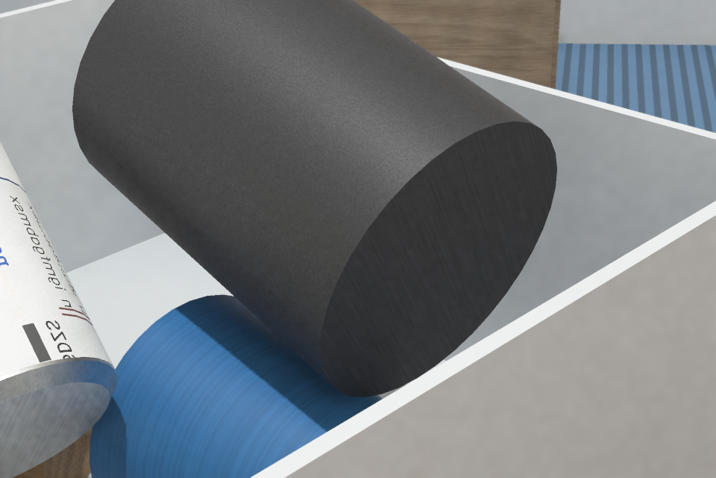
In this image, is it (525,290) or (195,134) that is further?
(525,290)

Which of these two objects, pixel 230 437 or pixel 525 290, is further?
pixel 525 290

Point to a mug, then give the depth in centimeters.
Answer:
(318, 172), 32.3 centimeters

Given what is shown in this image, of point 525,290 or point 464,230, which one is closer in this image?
point 464,230

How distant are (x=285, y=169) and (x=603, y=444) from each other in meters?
0.106

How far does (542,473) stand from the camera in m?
0.317

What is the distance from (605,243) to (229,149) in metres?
0.151

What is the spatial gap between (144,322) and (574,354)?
26.2cm

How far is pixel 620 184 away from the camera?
422 mm

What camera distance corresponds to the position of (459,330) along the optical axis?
38.0 centimetres

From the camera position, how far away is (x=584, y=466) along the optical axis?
1.089ft

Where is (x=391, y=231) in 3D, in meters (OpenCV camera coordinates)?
(0.008, -0.002, 0.321)

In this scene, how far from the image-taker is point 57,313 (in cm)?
34.0

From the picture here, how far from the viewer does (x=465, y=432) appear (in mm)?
285

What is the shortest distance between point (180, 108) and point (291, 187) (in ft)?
0.142

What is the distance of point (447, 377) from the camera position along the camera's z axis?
0.898 feet

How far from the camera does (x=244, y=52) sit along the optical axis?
1.132 ft

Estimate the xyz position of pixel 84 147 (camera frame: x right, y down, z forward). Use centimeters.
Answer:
(-8.0, -2.7, 38.7)
